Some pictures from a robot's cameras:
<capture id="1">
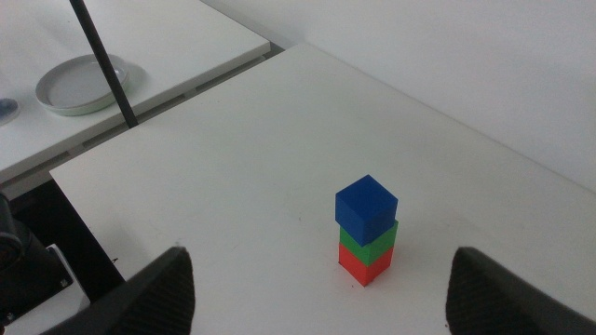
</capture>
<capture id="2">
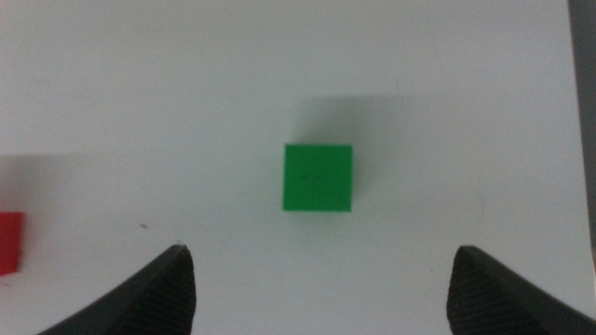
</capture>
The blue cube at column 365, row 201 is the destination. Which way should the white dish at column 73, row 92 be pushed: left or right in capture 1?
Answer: right
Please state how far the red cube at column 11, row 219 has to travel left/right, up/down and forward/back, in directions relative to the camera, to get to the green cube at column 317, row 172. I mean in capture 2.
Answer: right: 23.9cm / up: 3.7cm / back: 2.9cm
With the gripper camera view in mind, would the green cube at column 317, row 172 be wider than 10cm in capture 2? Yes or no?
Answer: no
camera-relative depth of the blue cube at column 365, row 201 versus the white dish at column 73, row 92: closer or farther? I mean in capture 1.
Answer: closer
